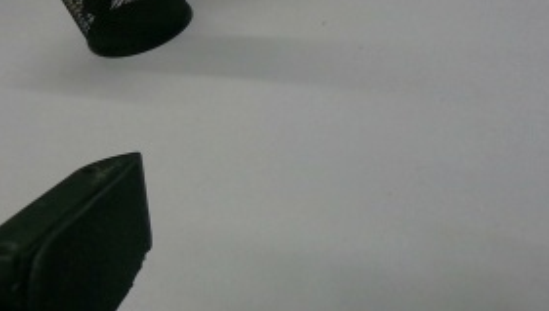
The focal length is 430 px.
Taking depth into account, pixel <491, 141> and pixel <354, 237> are 7.9 cm apart.
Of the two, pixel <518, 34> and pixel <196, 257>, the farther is pixel <518, 34>.
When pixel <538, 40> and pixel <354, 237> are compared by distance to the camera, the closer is pixel <354, 237>.
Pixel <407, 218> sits 17.0 cm from the camera.
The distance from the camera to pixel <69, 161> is 24.5 cm.
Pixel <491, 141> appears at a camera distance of 18.6 cm.
